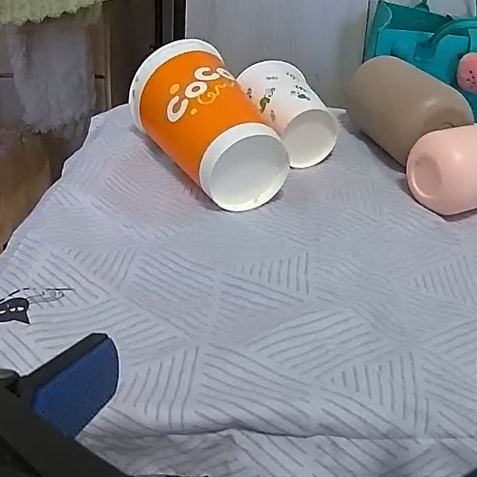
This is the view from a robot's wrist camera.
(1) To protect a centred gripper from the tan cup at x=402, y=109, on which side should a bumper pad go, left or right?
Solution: right
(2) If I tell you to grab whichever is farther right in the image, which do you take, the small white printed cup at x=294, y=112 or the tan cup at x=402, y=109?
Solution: the tan cup
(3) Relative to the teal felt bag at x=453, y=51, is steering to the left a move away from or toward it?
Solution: away from
